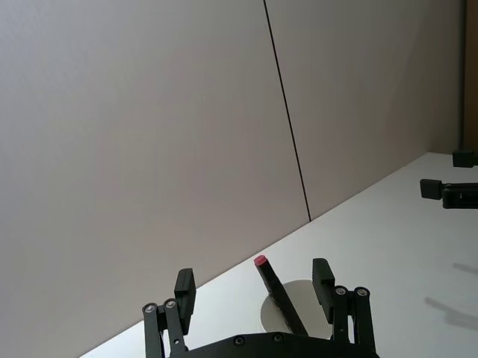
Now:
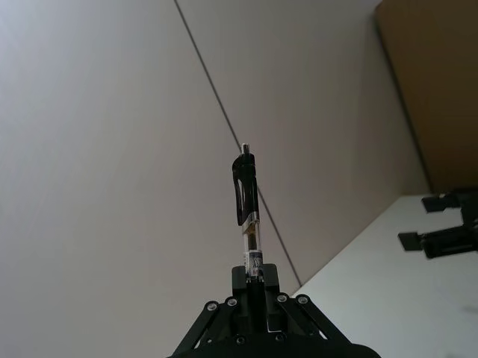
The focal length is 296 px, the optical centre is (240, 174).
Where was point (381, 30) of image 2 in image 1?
out of view
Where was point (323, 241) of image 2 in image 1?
[341, 182]
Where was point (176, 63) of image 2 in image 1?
out of view
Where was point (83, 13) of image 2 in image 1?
out of view
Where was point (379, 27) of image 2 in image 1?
out of view
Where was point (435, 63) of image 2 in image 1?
out of view
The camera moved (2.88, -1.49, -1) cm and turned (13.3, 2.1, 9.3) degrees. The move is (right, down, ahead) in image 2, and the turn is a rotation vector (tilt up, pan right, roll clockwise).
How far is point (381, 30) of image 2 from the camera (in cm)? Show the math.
In image 1: out of view, so can't triangulate
Estimated depth ≈ 81.6 cm
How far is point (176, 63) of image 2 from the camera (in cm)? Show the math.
In image 1: out of view, so can't triangulate
Estimated depth ≈ 50.3 cm
